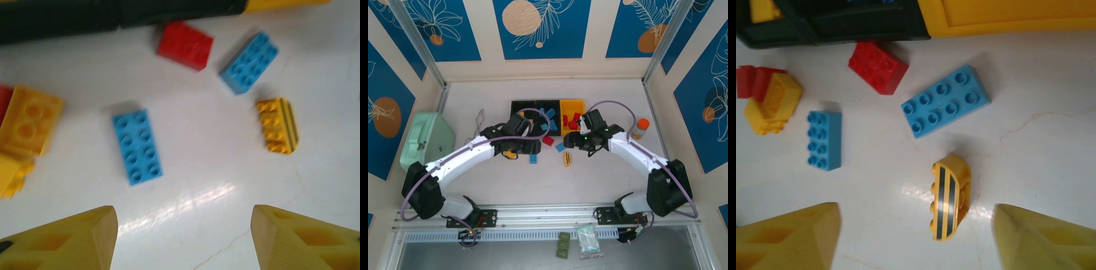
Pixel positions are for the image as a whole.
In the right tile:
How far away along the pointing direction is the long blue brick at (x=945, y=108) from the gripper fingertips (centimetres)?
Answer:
~8.4 centimetres
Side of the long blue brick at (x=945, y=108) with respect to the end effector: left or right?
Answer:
Right
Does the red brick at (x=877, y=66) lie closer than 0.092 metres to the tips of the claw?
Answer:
No
